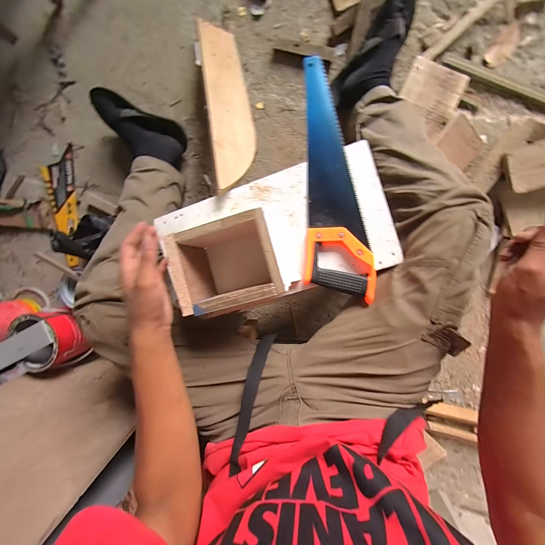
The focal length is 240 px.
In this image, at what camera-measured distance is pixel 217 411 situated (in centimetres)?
41.0

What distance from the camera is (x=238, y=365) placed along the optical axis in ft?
1.435

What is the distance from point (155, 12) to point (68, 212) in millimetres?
619

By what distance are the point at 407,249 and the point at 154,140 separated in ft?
2.120

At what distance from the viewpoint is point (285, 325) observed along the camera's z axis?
734 mm

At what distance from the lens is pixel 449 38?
0.610m

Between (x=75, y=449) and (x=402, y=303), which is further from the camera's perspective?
(x=75, y=449)

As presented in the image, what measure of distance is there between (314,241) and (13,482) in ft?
2.241

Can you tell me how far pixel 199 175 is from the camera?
715 mm

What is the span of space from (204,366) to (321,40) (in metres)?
0.865

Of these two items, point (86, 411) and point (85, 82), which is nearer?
point (86, 411)

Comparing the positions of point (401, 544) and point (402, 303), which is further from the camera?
point (402, 303)

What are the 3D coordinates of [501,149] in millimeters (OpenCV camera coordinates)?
(553, -297, 578)

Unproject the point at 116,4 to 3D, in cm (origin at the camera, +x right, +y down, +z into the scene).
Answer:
(-44.2, -76.2, 68.0)

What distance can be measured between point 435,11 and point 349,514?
41.04 inches

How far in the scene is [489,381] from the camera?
324mm

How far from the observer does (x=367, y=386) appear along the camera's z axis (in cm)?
37.5

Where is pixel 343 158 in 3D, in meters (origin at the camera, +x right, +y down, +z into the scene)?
(0.126, -0.202, 0.426)

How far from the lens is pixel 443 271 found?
0.362 meters

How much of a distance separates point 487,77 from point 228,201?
2.377 ft

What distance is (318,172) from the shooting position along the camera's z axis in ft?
1.412

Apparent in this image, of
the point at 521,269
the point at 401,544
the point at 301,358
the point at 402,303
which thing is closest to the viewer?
the point at 401,544

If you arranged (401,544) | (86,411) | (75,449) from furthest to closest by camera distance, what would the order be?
1. (86,411)
2. (75,449)
3. (401,544)
